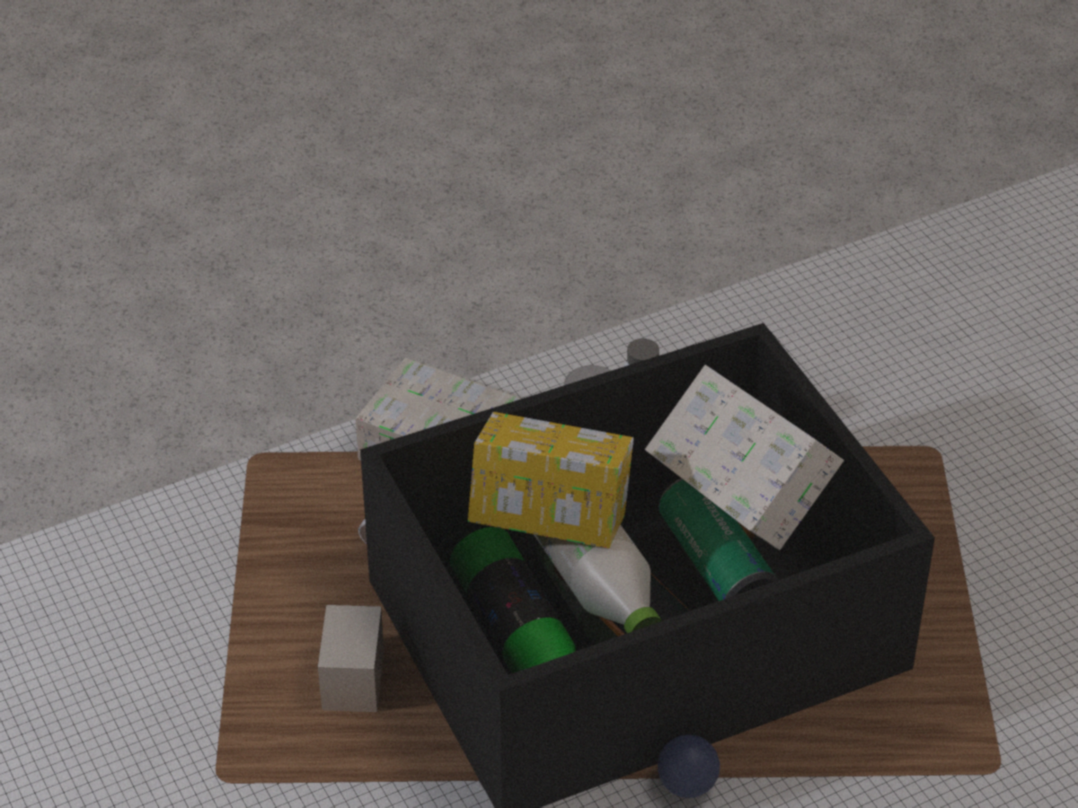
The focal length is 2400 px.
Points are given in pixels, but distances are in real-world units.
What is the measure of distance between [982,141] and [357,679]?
203.5 cm

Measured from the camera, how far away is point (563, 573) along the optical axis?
2.079 metres

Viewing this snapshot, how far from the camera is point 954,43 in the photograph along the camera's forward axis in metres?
3.986

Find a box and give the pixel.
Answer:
(744,457)

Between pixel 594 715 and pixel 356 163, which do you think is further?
pixel 356 163

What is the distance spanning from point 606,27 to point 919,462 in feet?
6.076

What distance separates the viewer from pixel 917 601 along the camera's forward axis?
206.4 cm

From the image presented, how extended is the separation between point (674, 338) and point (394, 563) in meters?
0.490

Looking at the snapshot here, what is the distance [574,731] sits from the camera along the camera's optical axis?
1.970m

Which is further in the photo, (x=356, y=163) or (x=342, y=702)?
(x=356, y=163)

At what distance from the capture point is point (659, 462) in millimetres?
2256

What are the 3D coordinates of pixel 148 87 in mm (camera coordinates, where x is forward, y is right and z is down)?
(3895, -634, -515)

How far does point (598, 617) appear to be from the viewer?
2.112 meters

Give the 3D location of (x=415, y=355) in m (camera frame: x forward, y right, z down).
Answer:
(3.426, -0.177, -0.070)

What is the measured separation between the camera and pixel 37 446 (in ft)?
10.793

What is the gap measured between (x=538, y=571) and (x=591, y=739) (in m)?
0.259

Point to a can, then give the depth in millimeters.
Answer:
[713, 541], 2096 millimeters

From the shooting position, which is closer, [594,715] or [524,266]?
[594,715]

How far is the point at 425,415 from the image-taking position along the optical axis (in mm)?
2284
